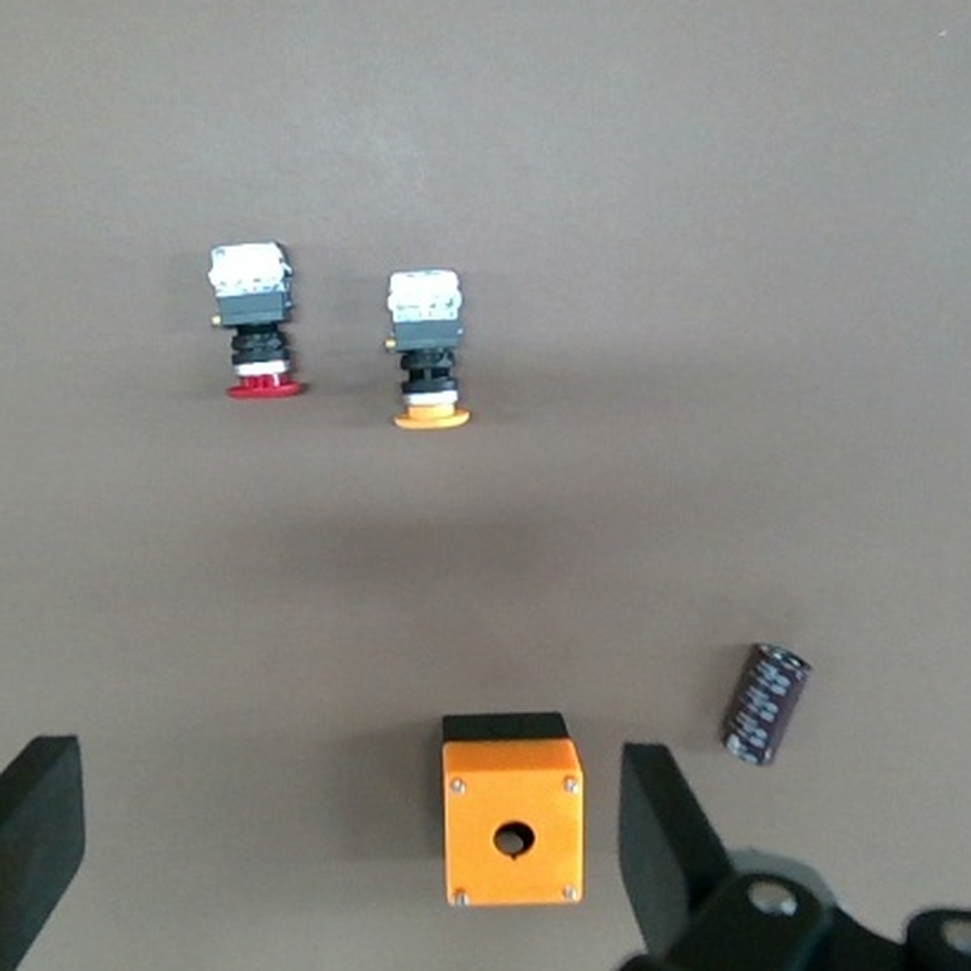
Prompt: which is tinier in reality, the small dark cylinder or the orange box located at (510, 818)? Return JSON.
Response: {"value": "small dark cylinder"}

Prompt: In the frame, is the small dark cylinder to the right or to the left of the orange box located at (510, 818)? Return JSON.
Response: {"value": "right"}

